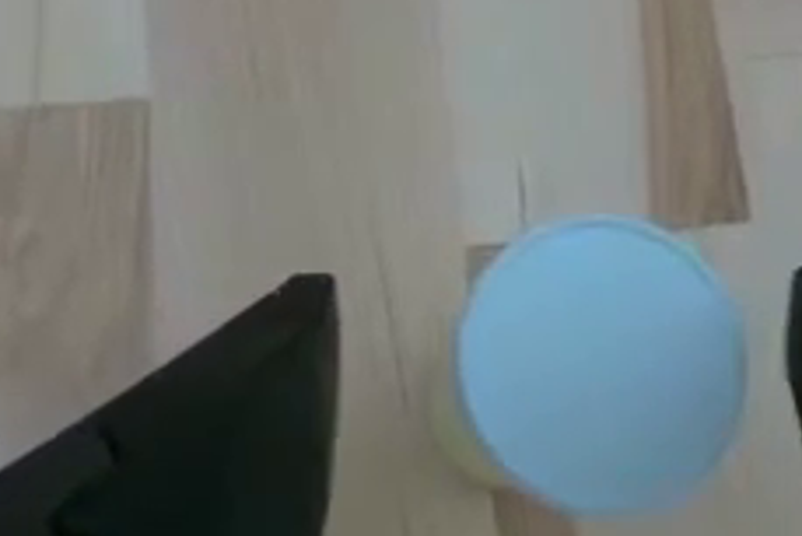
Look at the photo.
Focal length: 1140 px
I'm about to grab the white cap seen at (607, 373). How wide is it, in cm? ~2.5 cm
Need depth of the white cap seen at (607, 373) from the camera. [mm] ~99 mm
